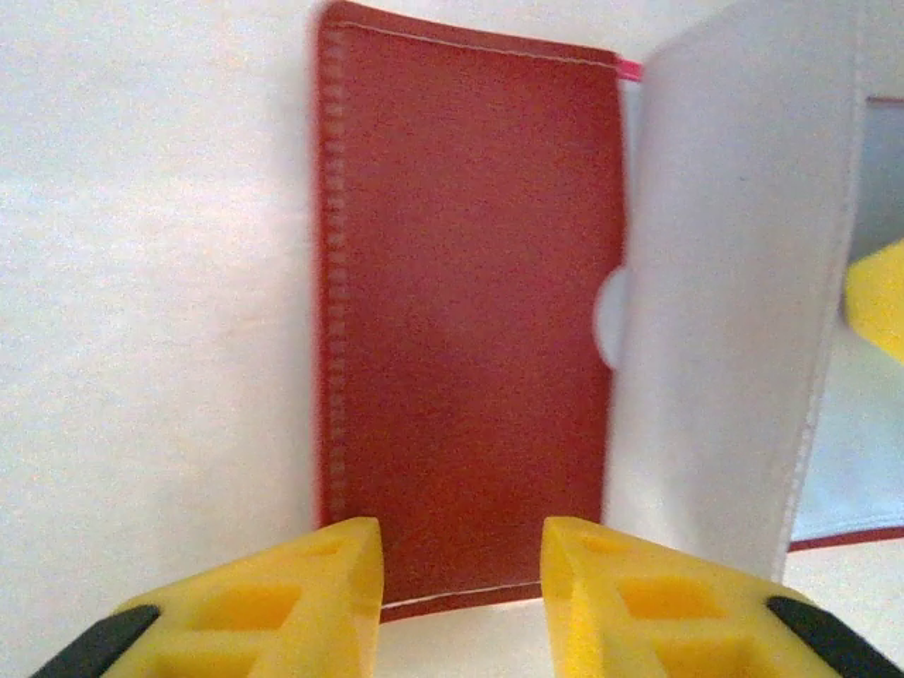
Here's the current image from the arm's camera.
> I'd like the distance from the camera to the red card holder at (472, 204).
10.9 cm
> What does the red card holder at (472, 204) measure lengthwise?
11.3 cm
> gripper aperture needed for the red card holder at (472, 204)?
5.5 cm
